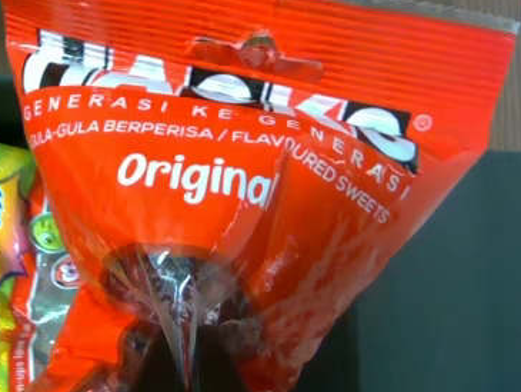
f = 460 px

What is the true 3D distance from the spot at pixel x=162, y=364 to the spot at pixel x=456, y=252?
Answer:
about 273 millimetres
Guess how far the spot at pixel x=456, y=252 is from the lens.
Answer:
about 312 millimetres
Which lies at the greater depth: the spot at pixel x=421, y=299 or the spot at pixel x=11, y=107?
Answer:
the spot at pixel x=421, y=299
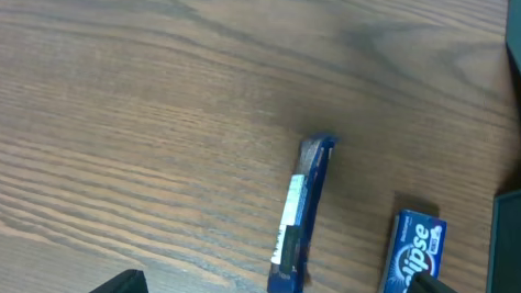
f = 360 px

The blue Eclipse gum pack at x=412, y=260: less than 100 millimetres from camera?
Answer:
no
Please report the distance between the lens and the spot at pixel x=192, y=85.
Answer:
about 343 millimetres
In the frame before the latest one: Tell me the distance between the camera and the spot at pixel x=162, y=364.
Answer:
about 75 millimetres
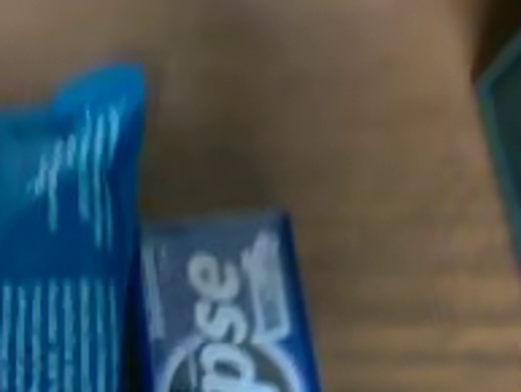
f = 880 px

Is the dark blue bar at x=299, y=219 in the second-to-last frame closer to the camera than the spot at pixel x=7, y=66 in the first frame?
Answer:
no
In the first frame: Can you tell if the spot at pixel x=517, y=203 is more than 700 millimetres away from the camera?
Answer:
no
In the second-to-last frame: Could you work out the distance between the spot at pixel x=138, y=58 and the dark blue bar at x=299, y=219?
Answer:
about 218 millimetres
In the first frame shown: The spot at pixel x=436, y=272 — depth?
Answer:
about 303 millimetres
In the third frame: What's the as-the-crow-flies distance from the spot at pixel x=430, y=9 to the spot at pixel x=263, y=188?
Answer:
about 71 millimetres
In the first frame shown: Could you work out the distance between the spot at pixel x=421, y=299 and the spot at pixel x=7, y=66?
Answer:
about 263 millimetres
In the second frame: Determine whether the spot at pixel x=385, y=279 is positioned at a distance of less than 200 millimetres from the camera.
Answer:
no
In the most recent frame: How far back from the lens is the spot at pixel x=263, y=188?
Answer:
about 229 millimetres
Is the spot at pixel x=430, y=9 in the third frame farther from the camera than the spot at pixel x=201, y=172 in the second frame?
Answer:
no
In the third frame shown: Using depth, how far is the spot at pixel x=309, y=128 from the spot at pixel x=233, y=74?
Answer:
about 24 millimetres
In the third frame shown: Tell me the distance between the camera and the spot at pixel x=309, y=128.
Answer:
about 236 millimetres
